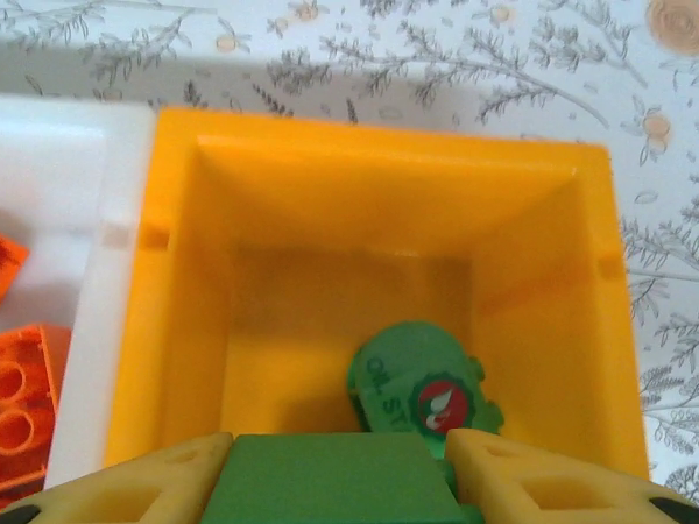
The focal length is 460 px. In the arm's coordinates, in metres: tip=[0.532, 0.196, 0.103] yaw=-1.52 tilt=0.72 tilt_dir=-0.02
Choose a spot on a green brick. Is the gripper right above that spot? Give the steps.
Green brick: pixel (332, 494)
Spot straight below the gripper: (341, 452)
Gap right in the picture ~ -0.003 m
Gap up in the picture ~ -0.004 m
Picture right, in the arm's axes = (cos(yaw), sin(yaw)) = (cos(-1.52), sin(-1.52)) = (0.051, -0.999)
Picture up, in the arm's axes = (-sin(yaw), cos(yaw)) = (0.999, 0.051)
Move = gap right * picture right + gap up * picture up = -0.003 * (0.051, -0.999) + (-0.004) * (0.999, 0.051) = (-0.004, 0.003) m
New position = tip + move = (0.532, 0.196) + (-0.004, 0.003) = (0.528, 0.199) m
Distance to move = sqrt((-0.004)**2 + 0.003**2) = 0.005 m
Lined up (within 0.02 m)? 0.005 < 0.02, so yes
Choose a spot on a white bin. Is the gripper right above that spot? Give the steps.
White bin: pixel (30, 150)
Spot straight below the gripper: (341, 452)
Gap right in the picture ~ -0.076 m
Gap up in the picture ~ 0.071 m
Picture right, in the arm's axes = (cos(yaw), sin(yaw)) = (cos(-1.52), sin(-1.52)) = (0.051, -0.999)
Picture up, in the arm's axes = (-sin(yaw), cos(yaw)) = (0.999, 0.051)
Move = gap right * picture right + gap up * picture up = -0.076 * (0.051, -0.999) + 0.071 * (0.999, 0.051) = (0.067, 0.080) m
New position = tip + move = (0.532, 0.196) + (0.067, 0.080) = (0.599, 0.276) m
Distance to move = sqrt(0.067**2 + 0.080**2) = 0.104 m
Lined up (within 0.02 m)? 0.104 >= 0.02, so no
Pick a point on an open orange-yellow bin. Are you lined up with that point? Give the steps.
Open orange-yellow bin: pixel (181, 291)
Spot straight below the gripper: (341, 452)
Gap right in the picture ~ -0.038 m
Gap up in the picture ~ 0.037 m
Picture right, in the arm's axes = (cos(yaw), sin(yaw)) = (cos(-1.52), sin(-1.52)) = (0.051, -0.999)
Picture up, in the arm's axes = (-sin(yaw), cos(yaw)) = (0.999, 0.051)
Move = gap right * picture right + gap up * picture up = -0.038 * (0.051, -0.999) + 0.037 * (0.999, 0.051) = (0.035, 0.040) m
New position = tip + move = (0.532, 0.196) + (0.035, 0.040) = (0.567, 0.236) m
Distance to move = sqrt(0.035**2 + 0.040**2) = 0.053 m
Lined up (within 0.02 m)? 0.053 >= 0.02, so no
